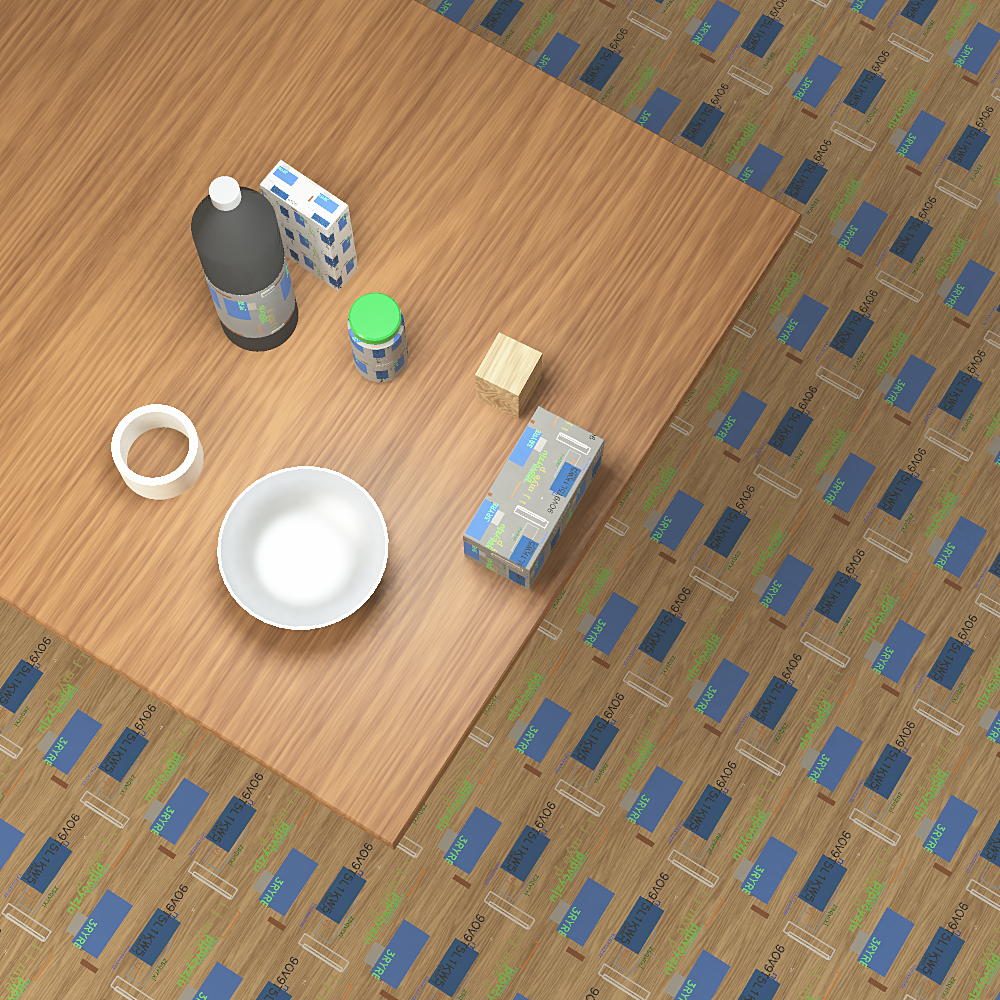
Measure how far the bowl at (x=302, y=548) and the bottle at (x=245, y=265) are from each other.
About 1.1 ft
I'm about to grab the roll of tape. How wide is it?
About 0.3 ft
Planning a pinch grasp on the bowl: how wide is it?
About 0.6 ft
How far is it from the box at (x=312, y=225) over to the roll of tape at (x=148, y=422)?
About 0.9 ft
